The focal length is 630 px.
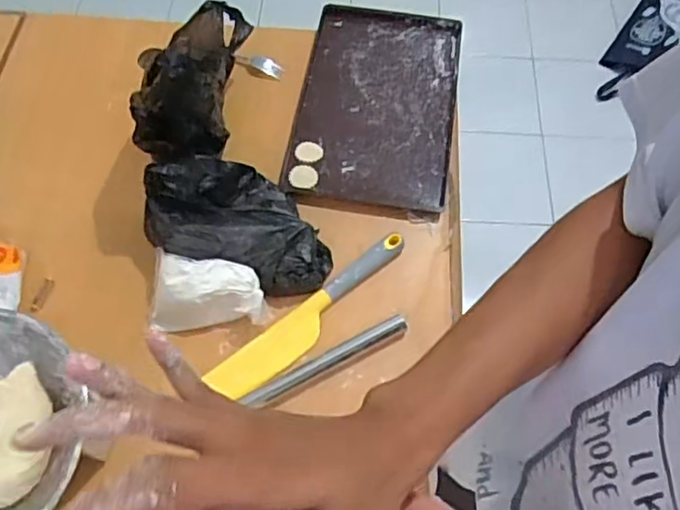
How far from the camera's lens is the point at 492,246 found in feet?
5.89

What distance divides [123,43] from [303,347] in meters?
0.58

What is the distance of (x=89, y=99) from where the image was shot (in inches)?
40.01

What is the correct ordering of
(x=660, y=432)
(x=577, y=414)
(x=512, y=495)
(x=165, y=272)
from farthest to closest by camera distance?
(x=165, y=272), (x=512, y=495), (x=577, y=414), (x=660, y=432)

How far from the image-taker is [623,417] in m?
0.37

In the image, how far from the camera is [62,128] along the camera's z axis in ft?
3.34

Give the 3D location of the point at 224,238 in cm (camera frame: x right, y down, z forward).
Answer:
(-14.8, -2.3, 82.2)

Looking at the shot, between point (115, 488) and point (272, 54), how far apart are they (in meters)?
0.83

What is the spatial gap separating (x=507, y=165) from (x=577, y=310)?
1614 mm

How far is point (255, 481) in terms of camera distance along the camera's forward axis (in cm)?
29.8

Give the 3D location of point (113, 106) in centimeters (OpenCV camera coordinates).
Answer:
(-37.2, -24.7, 102.8)

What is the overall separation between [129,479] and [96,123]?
87.6 centimetres

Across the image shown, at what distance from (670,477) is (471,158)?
1.64 metres

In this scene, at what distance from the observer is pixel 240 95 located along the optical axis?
101.2 cm

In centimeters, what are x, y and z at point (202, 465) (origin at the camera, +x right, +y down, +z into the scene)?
(-6.1, 9.2, 29.4)

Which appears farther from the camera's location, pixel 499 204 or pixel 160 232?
pixel 499 204

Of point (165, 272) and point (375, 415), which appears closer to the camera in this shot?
point (375, 415)

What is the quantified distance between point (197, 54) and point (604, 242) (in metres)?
0.74

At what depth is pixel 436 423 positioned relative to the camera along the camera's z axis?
0.36 m

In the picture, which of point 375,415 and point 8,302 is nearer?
point 375,415

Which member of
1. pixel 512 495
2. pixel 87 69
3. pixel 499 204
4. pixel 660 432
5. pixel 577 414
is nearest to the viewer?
pixel 660 432

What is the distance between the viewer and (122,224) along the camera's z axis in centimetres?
88.7

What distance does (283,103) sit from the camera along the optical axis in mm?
1034
